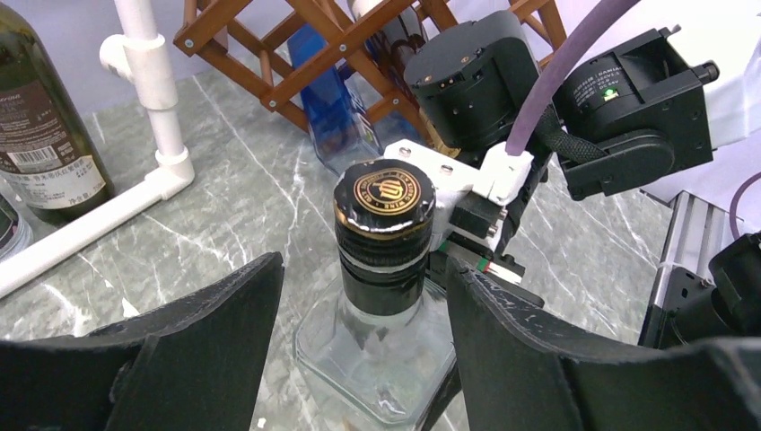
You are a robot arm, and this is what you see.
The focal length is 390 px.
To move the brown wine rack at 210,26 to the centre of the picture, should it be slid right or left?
Right
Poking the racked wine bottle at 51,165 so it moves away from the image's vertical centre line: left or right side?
Right
